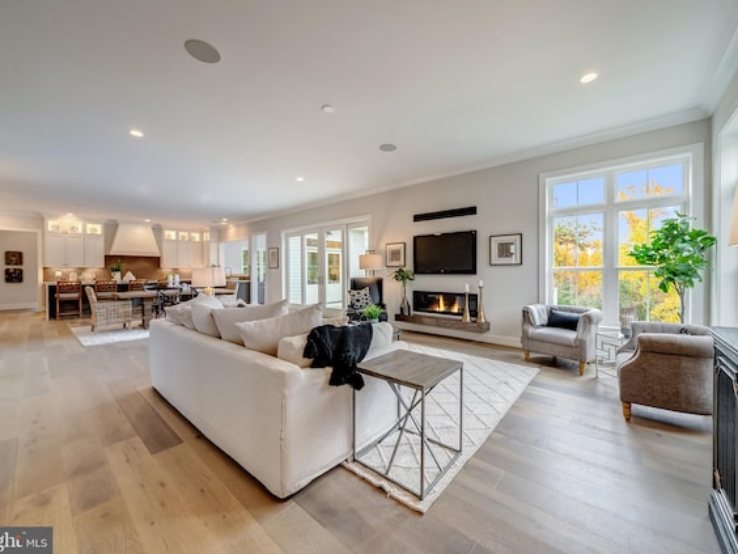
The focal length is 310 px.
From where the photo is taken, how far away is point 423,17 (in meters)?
2.00

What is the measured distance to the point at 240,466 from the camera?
187 centimetres

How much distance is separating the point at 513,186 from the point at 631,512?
3985 mm

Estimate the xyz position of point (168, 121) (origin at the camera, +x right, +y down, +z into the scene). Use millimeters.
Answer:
(-2167, -1693, 3426)

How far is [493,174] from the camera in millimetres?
4628

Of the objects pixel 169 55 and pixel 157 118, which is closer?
pixel 169 55

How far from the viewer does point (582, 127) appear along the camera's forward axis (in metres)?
3.51

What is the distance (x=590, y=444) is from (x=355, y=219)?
5.50 metres

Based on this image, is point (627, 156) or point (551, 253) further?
point (551, 253)

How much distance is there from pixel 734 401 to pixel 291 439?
1.94m

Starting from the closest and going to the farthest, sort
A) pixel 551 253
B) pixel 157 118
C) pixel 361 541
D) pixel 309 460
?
pixel 361 541 < pixel 309 460 < pixel 157 118 < pixel 551 253

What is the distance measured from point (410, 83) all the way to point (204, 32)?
159cm

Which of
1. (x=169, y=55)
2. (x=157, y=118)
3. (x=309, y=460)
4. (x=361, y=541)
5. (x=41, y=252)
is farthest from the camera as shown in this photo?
(x=41, y=252)

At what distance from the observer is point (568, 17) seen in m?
1.98

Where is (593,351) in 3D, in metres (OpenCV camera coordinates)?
(2.51, 0.83, 3.30)

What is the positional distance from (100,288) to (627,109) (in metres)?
11.0

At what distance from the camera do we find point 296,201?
7.18 metres

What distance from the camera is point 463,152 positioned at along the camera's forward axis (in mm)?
4289

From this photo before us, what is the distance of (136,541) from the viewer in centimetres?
136

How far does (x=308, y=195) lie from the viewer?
6706 mm

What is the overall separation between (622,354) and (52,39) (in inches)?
205

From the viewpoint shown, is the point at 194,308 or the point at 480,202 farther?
the point at 480,202

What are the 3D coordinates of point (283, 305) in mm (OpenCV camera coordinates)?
(-640, 218, 2356)
